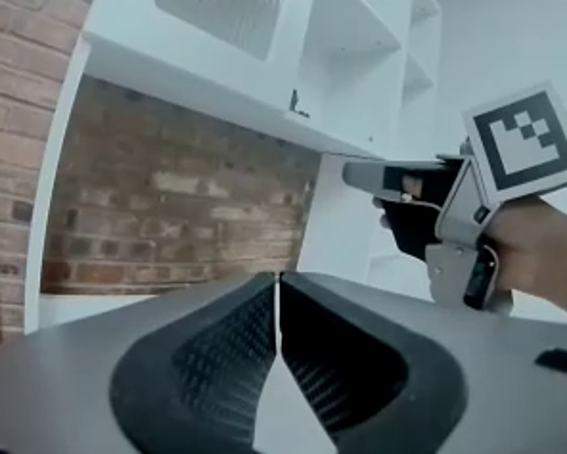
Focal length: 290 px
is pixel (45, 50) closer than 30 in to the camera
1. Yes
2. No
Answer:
1.
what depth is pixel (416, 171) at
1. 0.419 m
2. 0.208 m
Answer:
2.
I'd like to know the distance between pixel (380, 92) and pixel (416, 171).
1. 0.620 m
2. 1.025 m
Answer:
1.
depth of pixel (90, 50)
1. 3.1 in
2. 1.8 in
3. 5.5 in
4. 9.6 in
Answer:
4.
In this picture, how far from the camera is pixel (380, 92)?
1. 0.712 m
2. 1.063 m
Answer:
1.
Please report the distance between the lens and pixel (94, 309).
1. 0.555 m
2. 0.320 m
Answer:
1.
